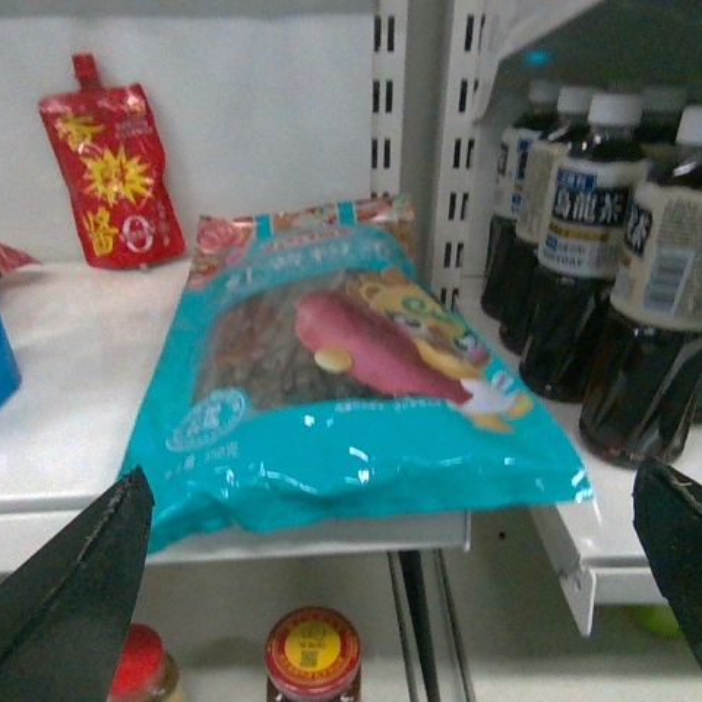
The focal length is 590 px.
(1) Does a 6 cm opening suffice to grasp the red pouch @ (111, 185) across its width?
Solution: no
(2) checking depth order, the teal snack packet @ (338, 380) or the red pouch @ (111, 185) nearer the camera?
Solution: the teal snack packet
